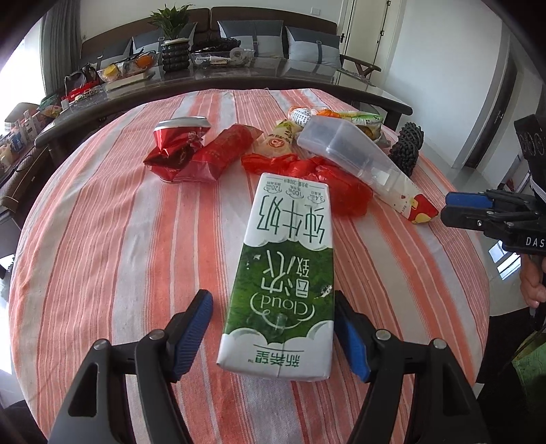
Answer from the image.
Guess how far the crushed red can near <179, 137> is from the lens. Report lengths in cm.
15.6 cm
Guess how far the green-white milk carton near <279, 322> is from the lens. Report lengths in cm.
8.2 cm
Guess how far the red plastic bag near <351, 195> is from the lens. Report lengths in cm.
16.2 cm
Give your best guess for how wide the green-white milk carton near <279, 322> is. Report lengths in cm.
4.5 cm
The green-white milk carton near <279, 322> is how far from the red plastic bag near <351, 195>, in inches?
4.9 in
